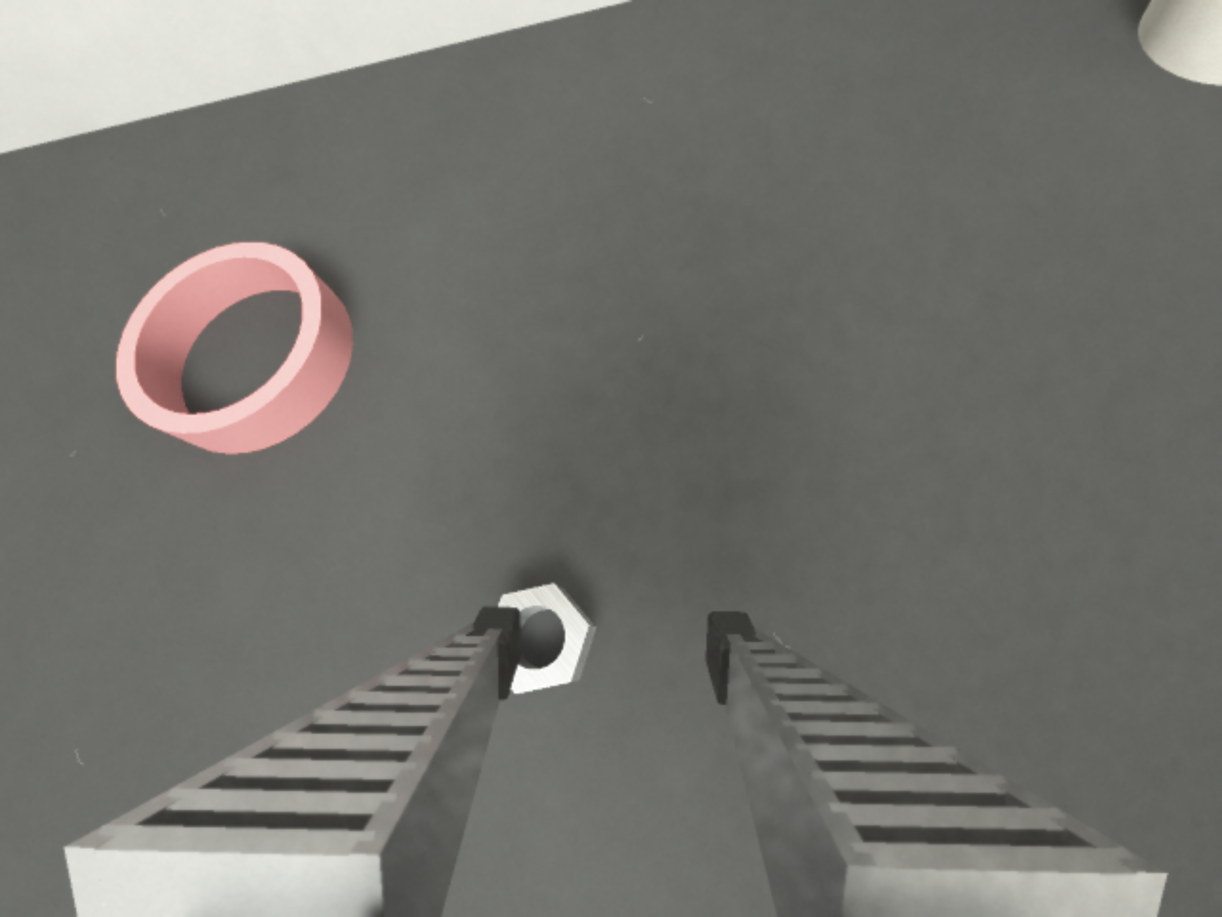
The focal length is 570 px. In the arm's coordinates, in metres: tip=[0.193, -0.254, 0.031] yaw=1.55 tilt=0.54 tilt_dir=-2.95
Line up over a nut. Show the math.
Nut: pixel (575, 637)
Where the gripper would land: (636, 642)
Gap right in the picture ≈ -0.019 m
Gap up in the picture ≈ 0.002 m
Picture right, in the arm's axes = (cos(yaw), sin(yaw)) = (cos(1.55), sin(1.55)) = (0.021, 1.000)
Picture up, in the arm's axes = (-sin(yaw), cos(yaw)) = (-1.000, 0.021)
Move = gap right × picture right + gap up × picture up = -0.019 × (0.021, 1.000) + 0.002 × (-1.000, 0.021) = (-0.002, -0.019) m
Target = tip + move = (0.193, -0.254) + (-0.002, -0.019) = (0.191, -0.273) m
Distance to move = √((-0.002)² + (-0.019)²) = 0.019 m
Lined up to begin with (within 0.02 m)? 0.019 < 0.02, so yes
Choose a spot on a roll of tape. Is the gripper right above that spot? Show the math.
Roll of tape: pixel (193, 308)
Where the gripper would land: (636, 642)
Gap right in the picture ≈ -0.207 m
Gap up in the picture ≈ 0.144 m
Picture right, in the arm's axes = (cos(yaw), sin(yaw)) = (cos(1.55), sin(1.55)) = (0.021, 1.000)
Picture up, in the arm's axes = (-sin(yaw), cos(yaw)) = (-1.000, 0.021)
Move = gap right × picture right + gap up × picture up = -0.207 × (0.021, 1.000) + 0.144 × (-1.000, 0.021) = (-0.148, -0.204) m
Target = tip + move = (0.193, -0.254) + (-0.148, -0.204) = (0.045, -0.458) m
Distance to move = √((-0.148)² + (-0.204)²) = 0.252 m
Lined up (within 0.02 m)? 0.252 ≥ 0.02, so no
